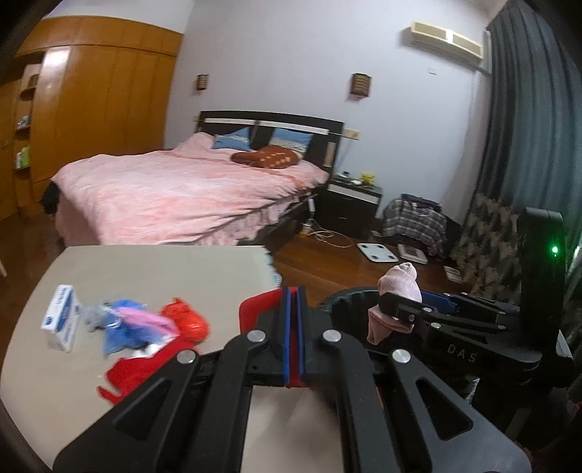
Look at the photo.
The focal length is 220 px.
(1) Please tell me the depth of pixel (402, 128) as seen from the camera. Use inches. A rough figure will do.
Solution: about 72 in
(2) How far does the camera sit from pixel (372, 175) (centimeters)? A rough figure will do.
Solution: about 205 cm
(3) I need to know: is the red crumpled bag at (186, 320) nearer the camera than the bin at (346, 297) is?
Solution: yes
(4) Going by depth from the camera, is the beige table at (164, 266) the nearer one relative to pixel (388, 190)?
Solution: yes
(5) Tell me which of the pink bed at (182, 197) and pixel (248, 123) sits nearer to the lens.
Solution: the pink bed at (182, 197)
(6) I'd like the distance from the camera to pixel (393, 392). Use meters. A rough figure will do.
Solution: about 0.06 m
